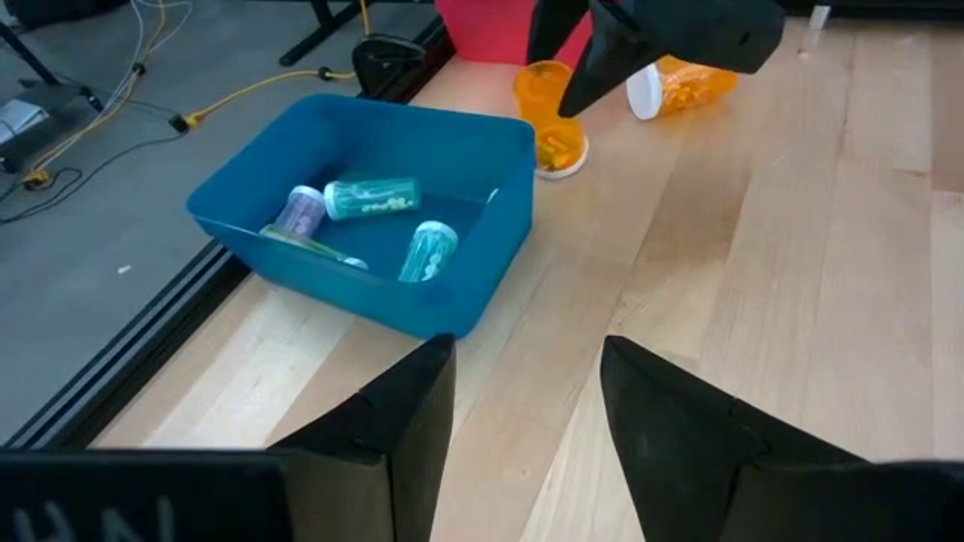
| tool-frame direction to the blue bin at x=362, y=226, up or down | down |
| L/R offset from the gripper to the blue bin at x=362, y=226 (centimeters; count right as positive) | -10 |
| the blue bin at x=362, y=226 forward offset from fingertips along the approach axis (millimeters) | 243 |
